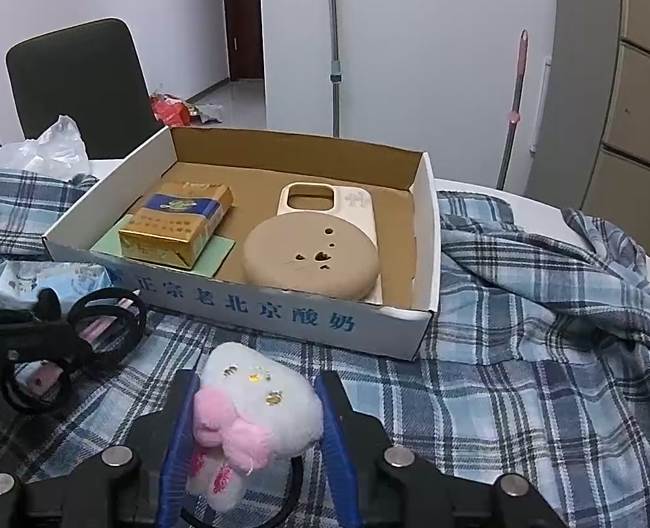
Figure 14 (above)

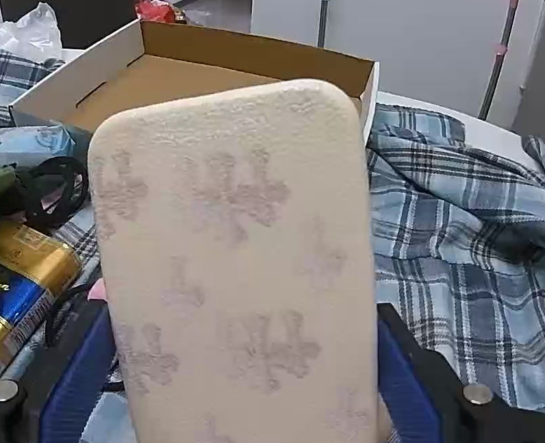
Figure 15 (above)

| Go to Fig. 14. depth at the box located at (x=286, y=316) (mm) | 203 |
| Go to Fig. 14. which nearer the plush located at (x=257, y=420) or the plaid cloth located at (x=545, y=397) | plush |
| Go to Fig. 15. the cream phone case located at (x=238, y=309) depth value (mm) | 100 |
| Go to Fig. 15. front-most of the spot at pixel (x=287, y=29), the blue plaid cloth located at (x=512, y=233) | blue plaid cloth located at (x=512, y=233) |
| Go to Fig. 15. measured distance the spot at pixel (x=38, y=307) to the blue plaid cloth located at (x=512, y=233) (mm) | 272 |
